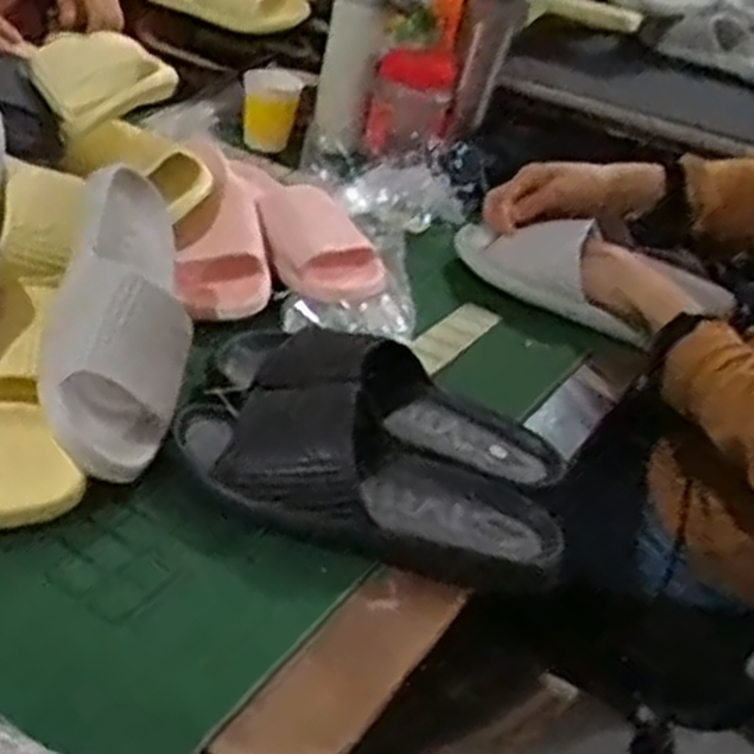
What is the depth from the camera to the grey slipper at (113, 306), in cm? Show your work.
Opposite edges: (149, 182), (83, 474)
Actual span parallel to the image plane ~ 21.1 cm
Span in the image = sqrt((149 - 83)**2 + (474 - 182)**2) = 299 px
Focal length ~ 1060 px
Distance from the camera = focal length * actual span / span in the image = 1060 * 21.1 / 299 = 74.8 cm
